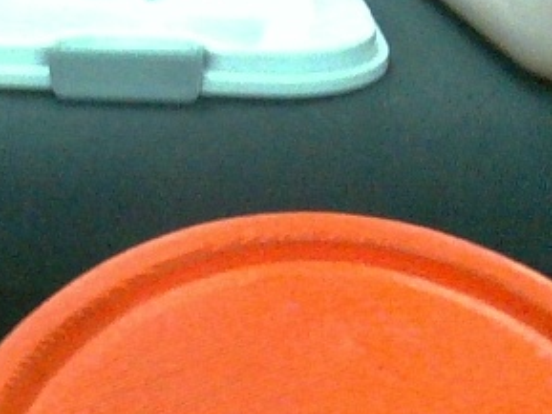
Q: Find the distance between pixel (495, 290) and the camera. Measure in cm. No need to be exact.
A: 8 cm
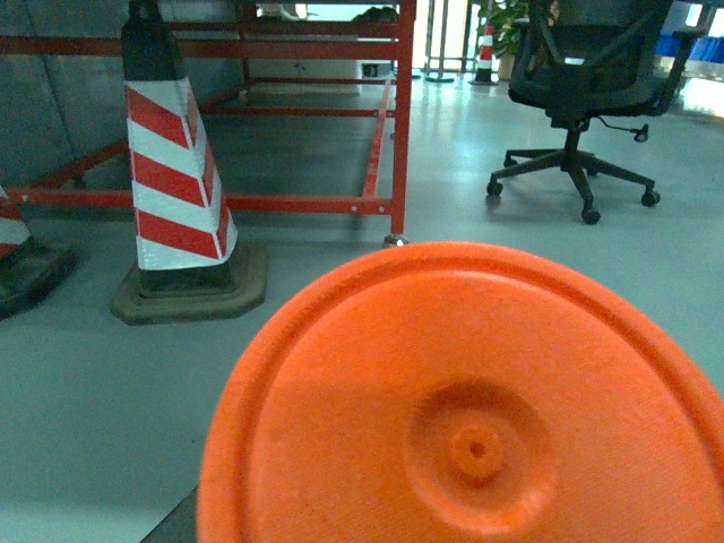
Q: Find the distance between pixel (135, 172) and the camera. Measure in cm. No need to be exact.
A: 101 cm
